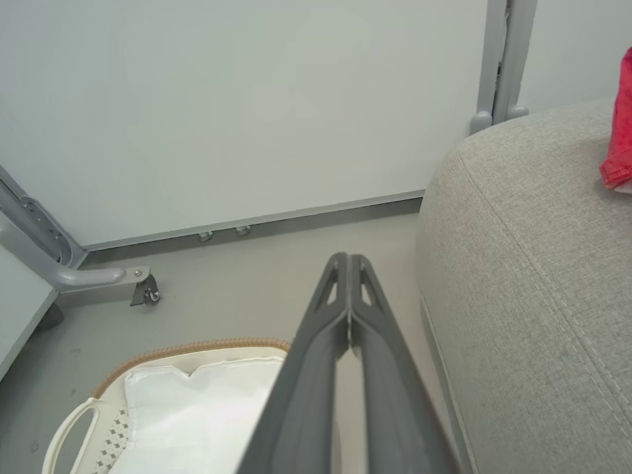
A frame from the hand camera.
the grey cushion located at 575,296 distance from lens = 19 cm
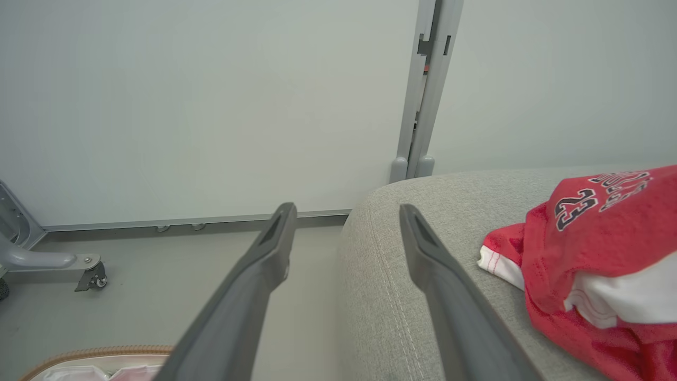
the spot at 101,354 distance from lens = 34 cm
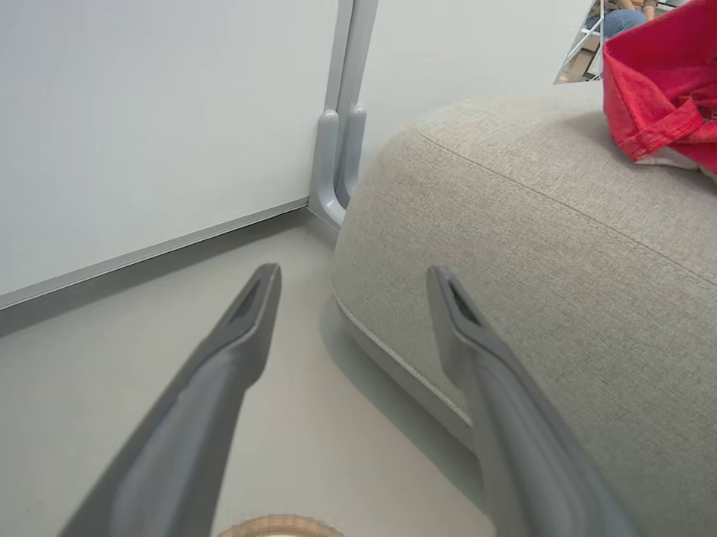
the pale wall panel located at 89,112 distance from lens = 33 cm
